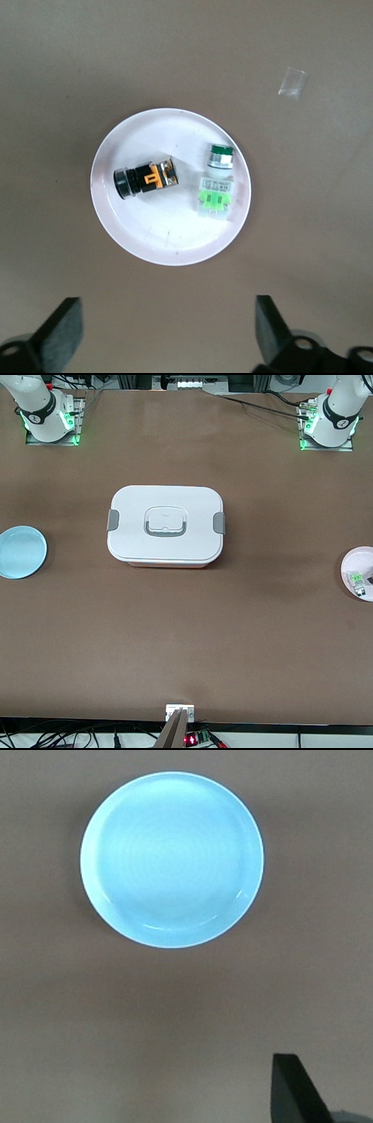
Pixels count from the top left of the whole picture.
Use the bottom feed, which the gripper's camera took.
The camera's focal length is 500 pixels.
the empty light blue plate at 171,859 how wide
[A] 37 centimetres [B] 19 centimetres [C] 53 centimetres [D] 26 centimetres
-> B
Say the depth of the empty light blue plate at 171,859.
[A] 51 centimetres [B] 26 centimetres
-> A
